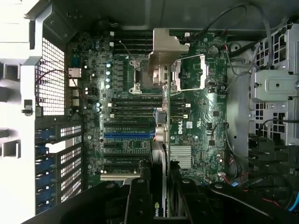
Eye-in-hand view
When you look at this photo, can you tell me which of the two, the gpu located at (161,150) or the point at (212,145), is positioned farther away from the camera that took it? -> the point at (212,145)
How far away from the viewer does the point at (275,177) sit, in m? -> 0.291 m
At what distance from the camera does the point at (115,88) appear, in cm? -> 36.5 cm
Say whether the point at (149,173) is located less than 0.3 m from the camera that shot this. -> yes
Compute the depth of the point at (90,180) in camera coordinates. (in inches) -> 14.4 in
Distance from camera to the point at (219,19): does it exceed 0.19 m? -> yes
